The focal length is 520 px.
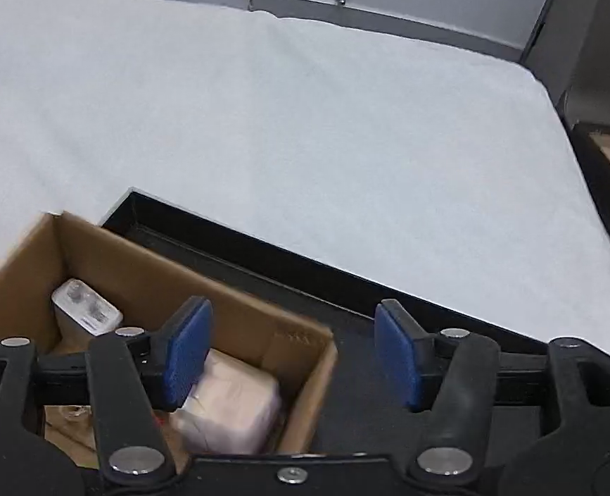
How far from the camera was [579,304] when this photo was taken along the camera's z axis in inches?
15.64

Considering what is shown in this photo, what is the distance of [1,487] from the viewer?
49mm

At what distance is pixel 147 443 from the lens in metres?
0.06

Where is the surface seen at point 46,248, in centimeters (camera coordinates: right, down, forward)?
(-13.0, 0.3, 24.3)

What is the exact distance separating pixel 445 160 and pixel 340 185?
0.383 feet

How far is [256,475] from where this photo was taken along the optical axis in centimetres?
5.9

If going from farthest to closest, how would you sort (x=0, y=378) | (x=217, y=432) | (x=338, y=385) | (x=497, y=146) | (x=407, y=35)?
(x=407, y=35) > (x=497, y=146) > (x=338, y=385) > (x=217, y=432) > (x=0, y=378)

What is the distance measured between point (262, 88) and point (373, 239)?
0.20 m

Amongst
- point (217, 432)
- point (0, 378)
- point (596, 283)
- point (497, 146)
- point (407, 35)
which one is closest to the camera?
point (0, 378)

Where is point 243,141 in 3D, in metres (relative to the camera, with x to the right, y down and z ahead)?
(-0.054, -0.093, 0.451)

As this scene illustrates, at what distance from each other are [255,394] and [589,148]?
49.5 centimetres

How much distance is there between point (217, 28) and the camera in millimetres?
563

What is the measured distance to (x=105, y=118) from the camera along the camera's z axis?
17.22 inches

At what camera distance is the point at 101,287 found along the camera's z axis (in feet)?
0.88

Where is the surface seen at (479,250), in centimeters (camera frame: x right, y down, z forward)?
(14.3, 0.4, 41.6)

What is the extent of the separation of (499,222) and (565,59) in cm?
116.8

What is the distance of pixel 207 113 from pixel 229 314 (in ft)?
0.90

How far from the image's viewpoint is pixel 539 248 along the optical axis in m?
0.43

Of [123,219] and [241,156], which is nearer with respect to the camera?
[123,219]

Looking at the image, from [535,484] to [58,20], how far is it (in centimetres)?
64.2

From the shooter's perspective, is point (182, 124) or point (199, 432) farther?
point (182, 124)

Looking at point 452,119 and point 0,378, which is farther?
point 452,119

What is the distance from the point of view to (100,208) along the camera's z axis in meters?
0.37
